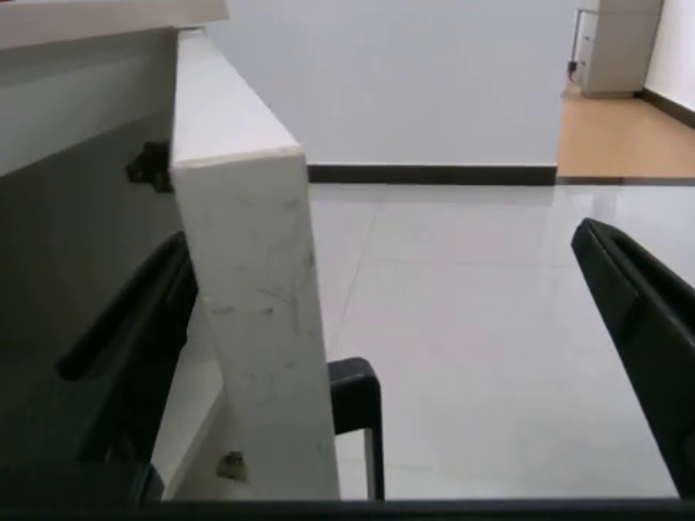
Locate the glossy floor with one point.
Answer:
[479,290]

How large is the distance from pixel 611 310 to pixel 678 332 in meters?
0.023

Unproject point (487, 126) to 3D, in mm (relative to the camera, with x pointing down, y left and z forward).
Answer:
(-471, -493, 1661)

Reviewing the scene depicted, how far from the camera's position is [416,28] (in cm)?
154.0

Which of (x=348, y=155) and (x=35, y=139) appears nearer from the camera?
(x=35, y=139)

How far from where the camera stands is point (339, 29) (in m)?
1.540

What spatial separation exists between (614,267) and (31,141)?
31.5 centimetres

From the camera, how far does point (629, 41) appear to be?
2.767 meters

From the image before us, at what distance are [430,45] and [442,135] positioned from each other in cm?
29.4

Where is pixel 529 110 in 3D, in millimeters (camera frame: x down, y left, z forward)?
(-519, -630, 1629)

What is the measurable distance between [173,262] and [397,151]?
5.390ft

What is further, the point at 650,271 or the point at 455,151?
the point at 455,151

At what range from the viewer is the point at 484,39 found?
1539 mm

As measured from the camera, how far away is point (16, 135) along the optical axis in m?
0.277

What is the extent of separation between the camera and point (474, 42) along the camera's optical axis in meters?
1.542

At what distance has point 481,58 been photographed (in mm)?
1561

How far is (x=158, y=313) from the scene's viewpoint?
101 mm

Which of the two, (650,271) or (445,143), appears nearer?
(650,271)
